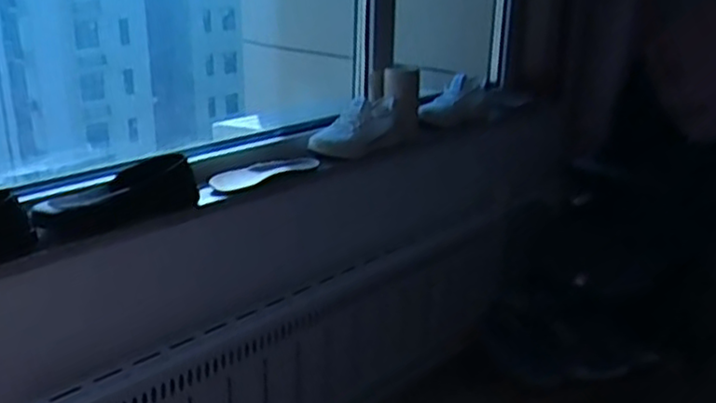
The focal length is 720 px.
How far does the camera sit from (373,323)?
1.576 metres

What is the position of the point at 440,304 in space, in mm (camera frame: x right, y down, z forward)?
(181, 227, 1573)

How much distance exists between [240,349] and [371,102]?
2.213 feet

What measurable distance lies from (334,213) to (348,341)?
0.284 meters

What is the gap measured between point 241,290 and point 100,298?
296mm

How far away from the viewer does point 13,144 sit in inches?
45.98

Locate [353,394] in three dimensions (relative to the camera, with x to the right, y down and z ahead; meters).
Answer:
(-0.009, 0.415, 1.541)

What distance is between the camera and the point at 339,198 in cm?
153.7

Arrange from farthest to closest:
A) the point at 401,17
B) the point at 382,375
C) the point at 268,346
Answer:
the point at 401,17, the point at 382,375, the point at 268,346

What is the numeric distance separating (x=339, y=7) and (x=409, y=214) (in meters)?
0.559

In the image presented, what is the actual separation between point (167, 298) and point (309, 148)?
0.515 metres

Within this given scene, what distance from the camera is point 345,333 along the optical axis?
1553 mm

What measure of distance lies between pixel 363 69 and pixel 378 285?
531 millimetres

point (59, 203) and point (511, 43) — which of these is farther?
point (511, 43)

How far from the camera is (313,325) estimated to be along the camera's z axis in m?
1.493

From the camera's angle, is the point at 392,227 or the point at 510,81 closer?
the point at 392,227

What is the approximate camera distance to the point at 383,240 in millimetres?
1577

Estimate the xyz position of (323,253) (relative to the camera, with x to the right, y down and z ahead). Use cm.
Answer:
(-6.9, 10.5, 145.8)

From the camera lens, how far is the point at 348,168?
1.531m

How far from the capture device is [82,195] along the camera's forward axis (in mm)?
1131

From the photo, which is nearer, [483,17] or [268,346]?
[268,346]

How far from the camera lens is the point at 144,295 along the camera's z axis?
1157 millimetres

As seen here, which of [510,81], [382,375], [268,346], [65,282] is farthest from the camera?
[510,81]
